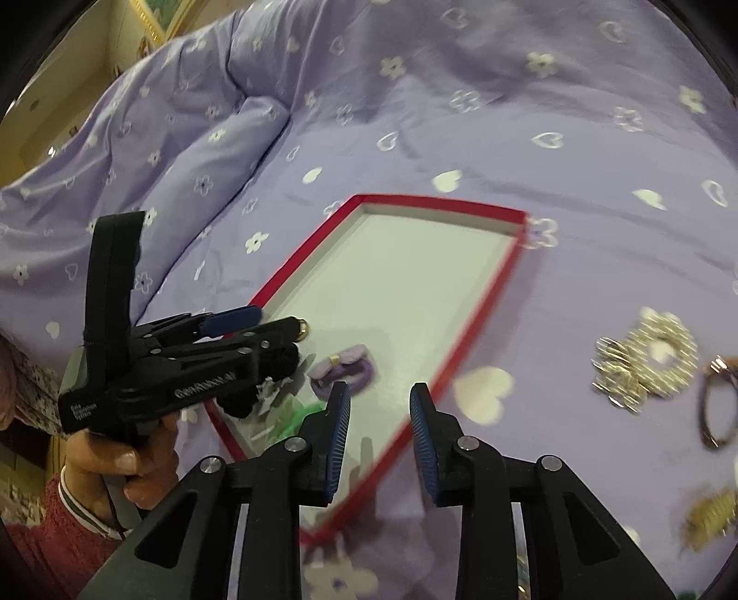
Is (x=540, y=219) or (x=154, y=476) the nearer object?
(x=154, y=476)

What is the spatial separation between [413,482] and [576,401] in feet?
0.359

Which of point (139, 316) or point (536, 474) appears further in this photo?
point (139, 316)

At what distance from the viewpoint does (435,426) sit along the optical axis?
90 millimetres

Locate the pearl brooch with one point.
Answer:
[645, 360]

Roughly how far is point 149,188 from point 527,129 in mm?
827

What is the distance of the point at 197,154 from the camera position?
0.479 metres

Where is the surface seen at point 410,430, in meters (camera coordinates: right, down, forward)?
(0.020, 0.064, 0.152)

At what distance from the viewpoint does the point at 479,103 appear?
11.98 inches

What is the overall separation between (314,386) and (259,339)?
0.059m

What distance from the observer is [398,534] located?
127mm

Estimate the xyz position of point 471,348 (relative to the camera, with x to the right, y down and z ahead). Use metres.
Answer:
(0.064, 0.021, 0.182)

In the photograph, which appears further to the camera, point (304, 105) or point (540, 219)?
point (304, 105)

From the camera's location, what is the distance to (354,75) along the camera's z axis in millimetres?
373

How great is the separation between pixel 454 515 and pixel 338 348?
153 millimetres

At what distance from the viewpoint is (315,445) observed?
8.1cm

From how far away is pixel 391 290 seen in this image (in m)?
0.246

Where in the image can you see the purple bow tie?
(344, 369)

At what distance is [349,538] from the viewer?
5.24 inches

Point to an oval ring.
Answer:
(717, 405)
